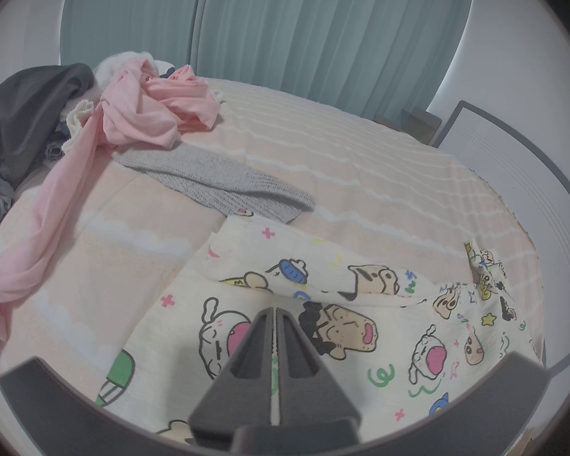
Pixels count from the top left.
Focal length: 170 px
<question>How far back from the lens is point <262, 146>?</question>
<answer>Approximately 9.2 inches.</answer>
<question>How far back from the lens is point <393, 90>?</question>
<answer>Approximately 37.1 inches.</answer>
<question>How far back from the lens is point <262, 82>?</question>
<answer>Approximately 35.1 inches.</answer>
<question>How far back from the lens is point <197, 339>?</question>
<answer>Approximately 2.8 inches.</answer>
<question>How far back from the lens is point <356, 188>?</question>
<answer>Approximately 8.9 inches.</answer>
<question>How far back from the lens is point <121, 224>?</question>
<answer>Approximately 3.9 inches.</answer>
